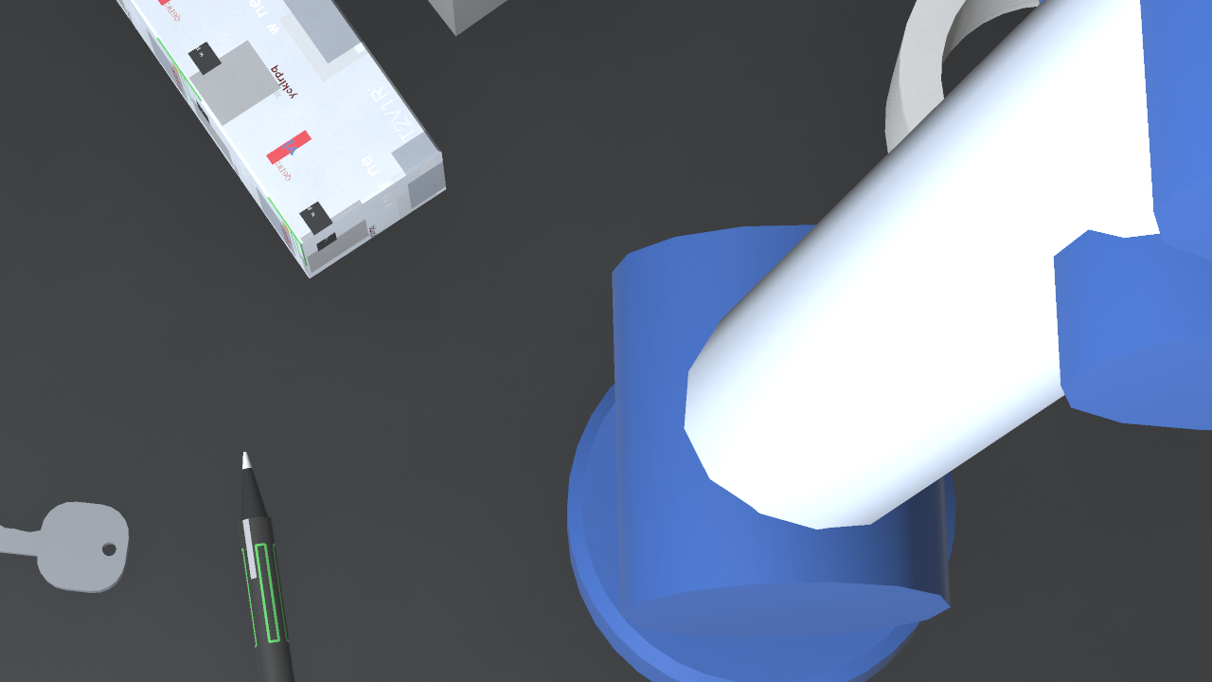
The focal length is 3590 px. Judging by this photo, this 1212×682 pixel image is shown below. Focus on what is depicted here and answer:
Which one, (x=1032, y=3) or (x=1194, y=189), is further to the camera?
(x=1032, y=3)

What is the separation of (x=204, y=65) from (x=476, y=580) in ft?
0.546

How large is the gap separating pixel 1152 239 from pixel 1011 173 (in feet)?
0.119

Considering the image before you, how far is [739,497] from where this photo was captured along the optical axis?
0.872 metres

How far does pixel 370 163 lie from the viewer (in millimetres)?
1018

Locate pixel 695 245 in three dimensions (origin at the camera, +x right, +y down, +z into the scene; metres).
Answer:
(0.022, -0.024, 0.892)

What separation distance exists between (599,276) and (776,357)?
9.87 inches

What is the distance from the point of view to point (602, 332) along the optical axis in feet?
3.434

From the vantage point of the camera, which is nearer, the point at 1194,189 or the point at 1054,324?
the point at 1194,189

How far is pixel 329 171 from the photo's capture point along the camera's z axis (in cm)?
101.7

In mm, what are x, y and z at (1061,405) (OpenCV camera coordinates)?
(132, 19, 1042)

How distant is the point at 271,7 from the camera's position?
3.376ft

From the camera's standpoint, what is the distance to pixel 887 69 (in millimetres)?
1067

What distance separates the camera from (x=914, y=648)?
1.025m

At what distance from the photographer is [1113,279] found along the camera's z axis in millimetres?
636

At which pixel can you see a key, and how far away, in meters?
[75, 547], 1.027 meters

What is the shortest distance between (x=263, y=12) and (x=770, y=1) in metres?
0.153

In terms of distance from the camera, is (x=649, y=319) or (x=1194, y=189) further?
(x=649, y=319)
